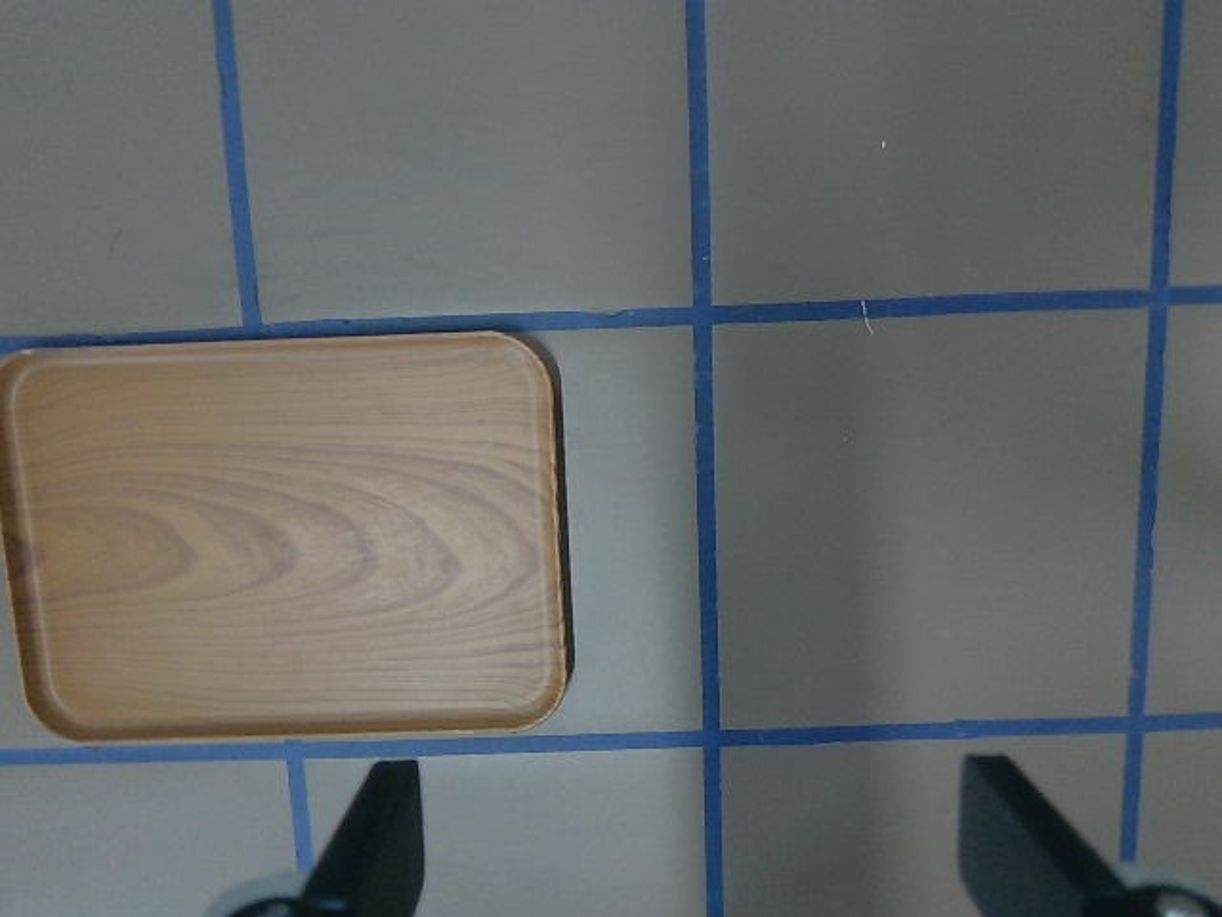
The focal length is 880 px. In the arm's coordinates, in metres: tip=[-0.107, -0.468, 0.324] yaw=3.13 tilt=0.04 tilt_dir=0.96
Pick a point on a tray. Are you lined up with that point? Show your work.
Tray: at (289, 533)
Spot straight below the gripper: (652, 482)
Offset right in the image ~ -0.204 m
Offset up in the image ~ -0.027 m
Image right, in the arm's axes = (cos(yaw), sin(yaw)) = (cos(3.13), sin(3.13)) = (-1.000, 0.012)
Image up, in the arm's axes = (-sin(yaw), cos(yaw)) = (-0.012, -1.000)
Move = offset right * image right + offset up * image up = -0.204 * (-1.000, 0.012) + (-0.027) * (-0.012, -1.000) = (0.204, 0.025) m
Target = tip + move = (-0.107, -0.468) + (0.204, 0.025) = (0.097, -0.443) m
Length of the move = sqrt(0.204**2 + 0.025**2) = 0.206 m
Lined up (within 0.02 m)? 0.206 >= 0.02, so no
